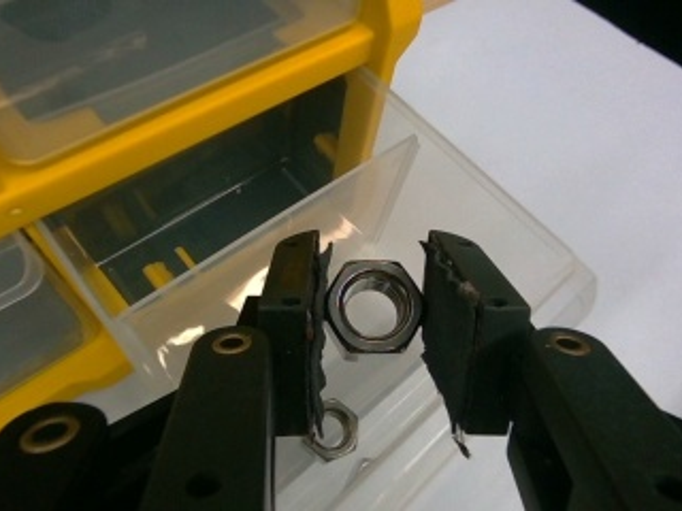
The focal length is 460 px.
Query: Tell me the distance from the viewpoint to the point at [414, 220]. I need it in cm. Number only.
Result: 19.0
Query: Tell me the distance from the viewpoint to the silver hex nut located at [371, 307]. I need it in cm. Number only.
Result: 23.3
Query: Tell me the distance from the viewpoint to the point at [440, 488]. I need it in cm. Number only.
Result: 19.7
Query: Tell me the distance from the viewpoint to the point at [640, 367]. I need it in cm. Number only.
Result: 23.6
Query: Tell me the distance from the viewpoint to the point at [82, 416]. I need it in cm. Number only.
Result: 6.1
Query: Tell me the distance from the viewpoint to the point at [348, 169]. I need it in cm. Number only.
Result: 20.8
